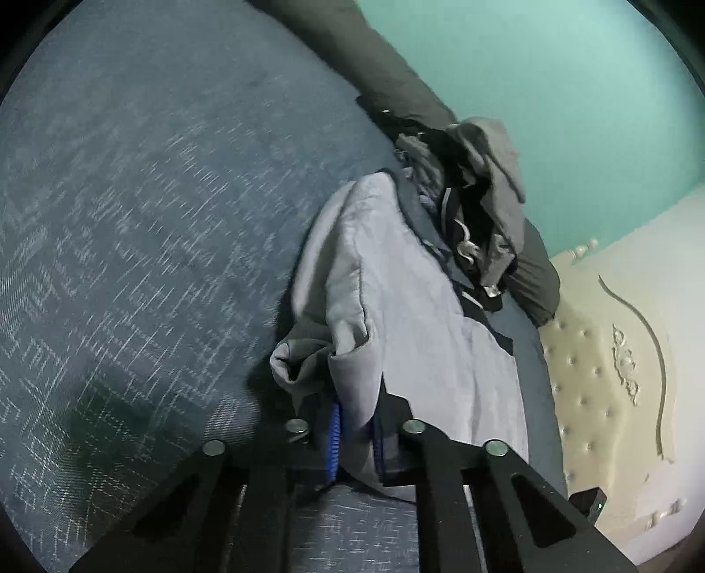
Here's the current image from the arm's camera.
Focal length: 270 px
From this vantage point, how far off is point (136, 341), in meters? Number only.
0.092

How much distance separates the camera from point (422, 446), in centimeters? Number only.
6.8

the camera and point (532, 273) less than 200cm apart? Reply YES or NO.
YES.

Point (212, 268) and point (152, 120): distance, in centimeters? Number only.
13.3

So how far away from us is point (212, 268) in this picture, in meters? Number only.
0.136

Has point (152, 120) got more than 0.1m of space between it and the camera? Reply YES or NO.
YES.

